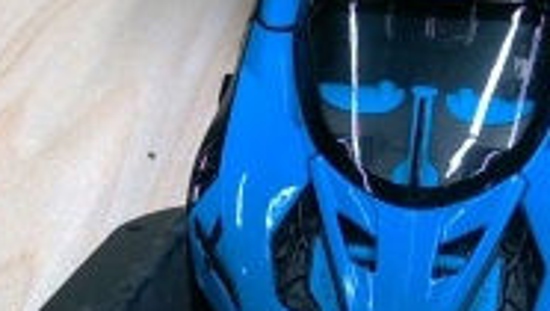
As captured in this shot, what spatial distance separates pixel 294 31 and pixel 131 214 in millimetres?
50

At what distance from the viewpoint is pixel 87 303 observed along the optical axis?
0.067m

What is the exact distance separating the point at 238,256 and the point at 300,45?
3.2 centimetres

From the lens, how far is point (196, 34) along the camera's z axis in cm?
14.7

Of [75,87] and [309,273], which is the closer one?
[309,273]

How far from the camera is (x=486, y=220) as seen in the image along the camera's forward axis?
0.077 m

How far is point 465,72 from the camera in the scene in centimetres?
8.6

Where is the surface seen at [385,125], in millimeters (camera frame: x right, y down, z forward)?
(15, -4, 85)

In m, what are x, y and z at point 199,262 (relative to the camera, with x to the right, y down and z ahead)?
(-0.010, 0.014, 0.084)

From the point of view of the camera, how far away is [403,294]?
76mm

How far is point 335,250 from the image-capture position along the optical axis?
0.261 ft

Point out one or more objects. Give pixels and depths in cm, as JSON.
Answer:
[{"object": "glossy blue toy car", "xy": [430, 149], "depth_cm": 8.3}]

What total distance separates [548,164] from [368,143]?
0.077 ft

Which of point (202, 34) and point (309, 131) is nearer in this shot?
point (309, 131)

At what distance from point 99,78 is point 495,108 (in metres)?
0.090

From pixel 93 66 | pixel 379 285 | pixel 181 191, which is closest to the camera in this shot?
pixel 379 285

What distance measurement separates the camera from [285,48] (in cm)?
9.5

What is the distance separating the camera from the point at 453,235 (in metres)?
0.077
